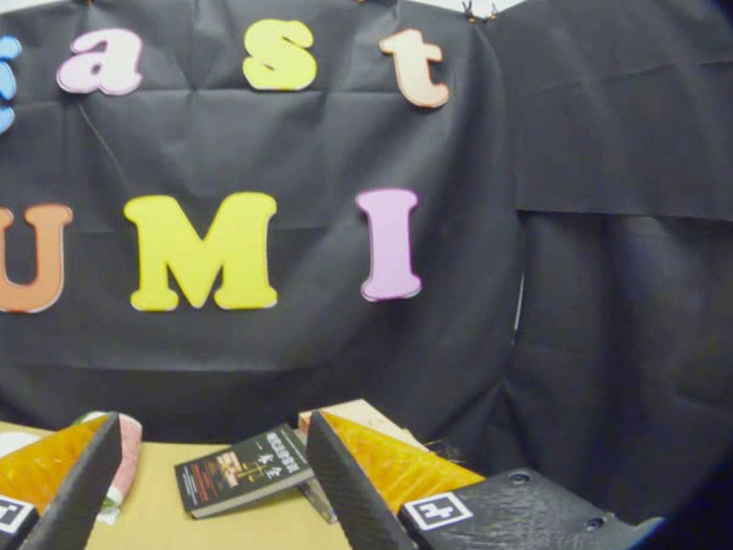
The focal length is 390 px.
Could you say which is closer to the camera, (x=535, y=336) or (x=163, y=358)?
(x=163, y=358)

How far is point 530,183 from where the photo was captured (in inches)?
40.42

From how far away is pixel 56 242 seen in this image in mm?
712

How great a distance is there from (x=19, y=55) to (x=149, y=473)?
1.313 metres

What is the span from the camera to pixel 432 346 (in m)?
1.075

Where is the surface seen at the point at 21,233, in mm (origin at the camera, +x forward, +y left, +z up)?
(670, 828, 107)

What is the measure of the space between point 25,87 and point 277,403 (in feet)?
3.935

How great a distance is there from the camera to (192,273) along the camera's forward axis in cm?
84.4

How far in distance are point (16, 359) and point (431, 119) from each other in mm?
1361

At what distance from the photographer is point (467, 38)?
100.3 cm

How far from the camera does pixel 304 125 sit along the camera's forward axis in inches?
35.50

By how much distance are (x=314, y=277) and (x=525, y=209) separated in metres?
0.658

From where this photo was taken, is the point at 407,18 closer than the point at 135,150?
No

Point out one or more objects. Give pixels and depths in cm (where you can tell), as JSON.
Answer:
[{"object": "shoe", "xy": [127, 455]}, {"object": "dark book", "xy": [244, 472], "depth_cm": 62.5}]

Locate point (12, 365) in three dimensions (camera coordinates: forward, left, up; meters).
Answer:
(0.677, 0.883, -0.310)

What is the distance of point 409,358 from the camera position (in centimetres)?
106.3

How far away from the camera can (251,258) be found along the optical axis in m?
0.888
